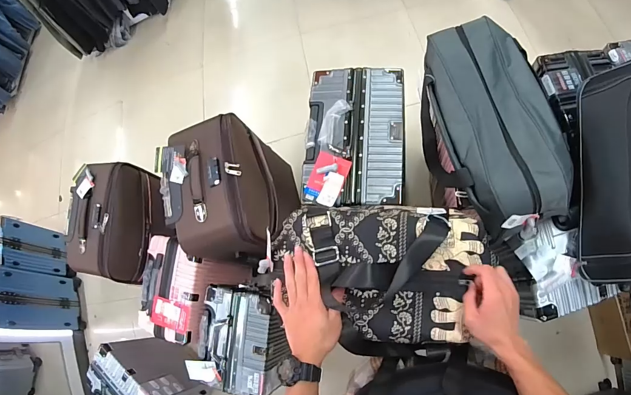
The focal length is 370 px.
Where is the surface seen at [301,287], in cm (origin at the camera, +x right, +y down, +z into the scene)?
(-2.6, 14.9, 61.5)

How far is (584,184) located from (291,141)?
1.291m

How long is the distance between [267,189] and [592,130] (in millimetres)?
908

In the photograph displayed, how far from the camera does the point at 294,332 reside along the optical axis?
1.923 feet

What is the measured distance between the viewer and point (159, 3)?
202.8cm

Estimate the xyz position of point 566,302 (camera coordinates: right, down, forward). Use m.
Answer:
(0.620, 0.278, 0.760)

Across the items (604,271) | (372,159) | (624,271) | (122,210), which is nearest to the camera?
(624,271)

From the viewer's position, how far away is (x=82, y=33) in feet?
6.371

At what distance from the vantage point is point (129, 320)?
1.634 meters

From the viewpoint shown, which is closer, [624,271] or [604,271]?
[624,271]

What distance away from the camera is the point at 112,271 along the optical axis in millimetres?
1057

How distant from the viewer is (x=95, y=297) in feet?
5.521

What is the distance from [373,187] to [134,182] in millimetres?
810

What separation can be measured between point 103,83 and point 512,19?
2.528 m

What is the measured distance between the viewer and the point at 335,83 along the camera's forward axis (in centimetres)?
103.4

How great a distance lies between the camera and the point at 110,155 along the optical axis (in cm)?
195.7

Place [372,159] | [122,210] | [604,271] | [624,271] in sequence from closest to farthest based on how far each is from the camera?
1. [624,271]
2. [604,271]
3. [372,159]
4. [122,210]

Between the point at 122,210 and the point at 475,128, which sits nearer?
the point at 475,128

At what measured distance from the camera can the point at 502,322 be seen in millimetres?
484

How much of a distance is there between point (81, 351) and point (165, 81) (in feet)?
5.241

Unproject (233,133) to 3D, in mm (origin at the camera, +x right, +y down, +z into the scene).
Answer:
(-242, -180, 1056)

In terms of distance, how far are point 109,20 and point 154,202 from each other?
1536 millimetres
